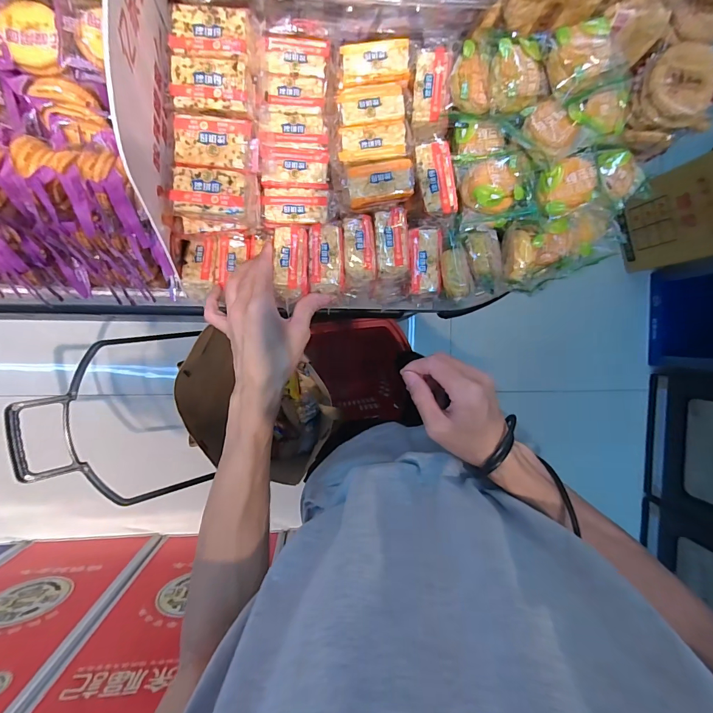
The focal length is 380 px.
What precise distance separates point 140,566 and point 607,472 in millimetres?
1803

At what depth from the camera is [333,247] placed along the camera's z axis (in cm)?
41.4

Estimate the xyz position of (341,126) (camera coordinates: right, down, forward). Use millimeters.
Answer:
(-16, -241, 403)

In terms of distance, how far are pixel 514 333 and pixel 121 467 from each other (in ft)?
5.794

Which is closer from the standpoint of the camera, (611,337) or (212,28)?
(212,28)

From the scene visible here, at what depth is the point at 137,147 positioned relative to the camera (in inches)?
11.55

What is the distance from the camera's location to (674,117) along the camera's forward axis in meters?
0.414

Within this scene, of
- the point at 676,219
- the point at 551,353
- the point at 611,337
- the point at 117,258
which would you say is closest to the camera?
the point at 117,258

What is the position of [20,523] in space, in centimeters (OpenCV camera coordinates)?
(-115.5, 57.5, 132.2)

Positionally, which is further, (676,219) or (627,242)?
(627,242)

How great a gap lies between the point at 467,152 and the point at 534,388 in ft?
5.676

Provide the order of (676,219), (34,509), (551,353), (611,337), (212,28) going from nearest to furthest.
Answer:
1. (212,28)
2. (676,219)
3. (34,509)
4. (611,337)
5. (551,353)

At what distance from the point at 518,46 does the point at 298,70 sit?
21.5cm

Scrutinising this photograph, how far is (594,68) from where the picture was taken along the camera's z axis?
1.148ft

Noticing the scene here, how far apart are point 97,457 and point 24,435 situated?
64.0 cm

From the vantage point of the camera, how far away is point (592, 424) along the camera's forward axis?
5.636 ft

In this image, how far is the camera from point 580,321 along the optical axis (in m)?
1.659

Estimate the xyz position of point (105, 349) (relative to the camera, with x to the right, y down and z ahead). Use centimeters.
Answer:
(-85.5, -2.4, 130.9)

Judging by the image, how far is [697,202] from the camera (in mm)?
1134

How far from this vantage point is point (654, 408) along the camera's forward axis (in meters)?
1.428

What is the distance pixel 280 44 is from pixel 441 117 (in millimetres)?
181

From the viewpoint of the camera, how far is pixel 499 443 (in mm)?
366

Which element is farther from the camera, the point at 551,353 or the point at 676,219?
the point at 551,353
